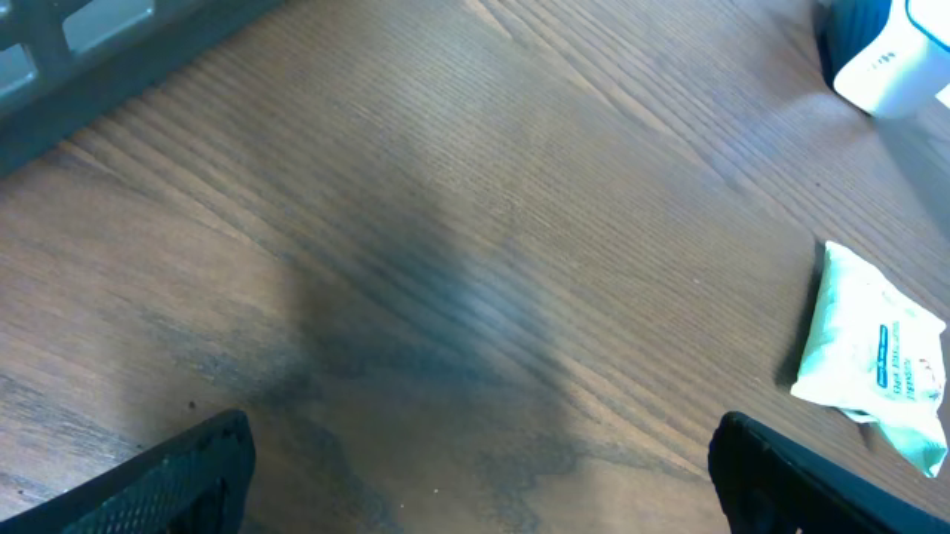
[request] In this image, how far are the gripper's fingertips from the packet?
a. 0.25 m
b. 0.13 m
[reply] a
